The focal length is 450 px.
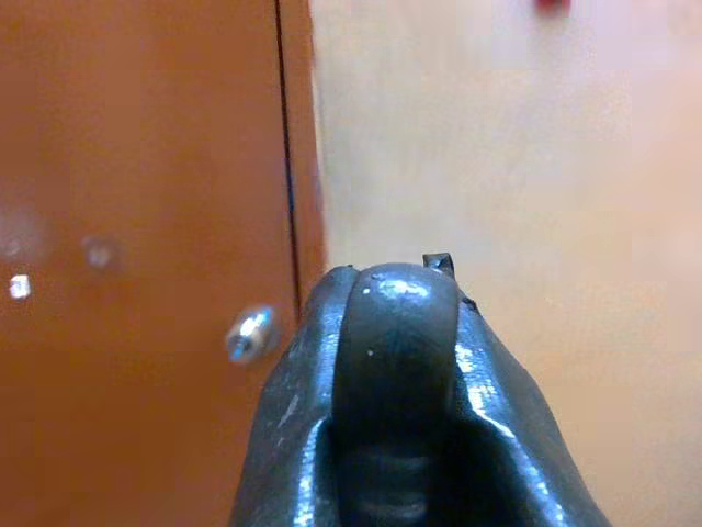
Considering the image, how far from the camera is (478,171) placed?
1.905 ft

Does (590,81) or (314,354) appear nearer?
(314,354)

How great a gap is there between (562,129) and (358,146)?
0.253 m

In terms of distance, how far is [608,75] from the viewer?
53.3 cm

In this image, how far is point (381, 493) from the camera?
60 millimetres

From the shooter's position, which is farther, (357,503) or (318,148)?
(318,148)

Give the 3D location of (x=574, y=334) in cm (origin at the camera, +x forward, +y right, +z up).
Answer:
(51.0, 25.1, -9.0)

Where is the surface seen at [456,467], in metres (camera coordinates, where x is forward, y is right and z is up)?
(0.061, 0.014, -0.029)

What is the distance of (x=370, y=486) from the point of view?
0.060m

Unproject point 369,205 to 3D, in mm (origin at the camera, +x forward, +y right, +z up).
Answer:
(600, 20, 67)

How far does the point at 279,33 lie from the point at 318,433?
1.954 ft

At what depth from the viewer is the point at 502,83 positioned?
0.553m

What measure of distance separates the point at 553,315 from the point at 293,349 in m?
0.508

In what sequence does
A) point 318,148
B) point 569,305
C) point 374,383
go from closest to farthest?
point 374,383 < point 569,305 < point 318,148

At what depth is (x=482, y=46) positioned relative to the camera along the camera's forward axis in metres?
0.553

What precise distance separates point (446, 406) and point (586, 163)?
22.23 inches

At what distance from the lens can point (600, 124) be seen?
1.754 ft

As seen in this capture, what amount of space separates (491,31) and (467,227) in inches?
9.58

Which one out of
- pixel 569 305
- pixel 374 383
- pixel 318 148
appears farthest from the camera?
pixel 318 148

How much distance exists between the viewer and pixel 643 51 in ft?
1.732

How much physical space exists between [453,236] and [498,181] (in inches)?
3.54

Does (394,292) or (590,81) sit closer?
(394,292)

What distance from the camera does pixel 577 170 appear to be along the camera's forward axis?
1.775 feet
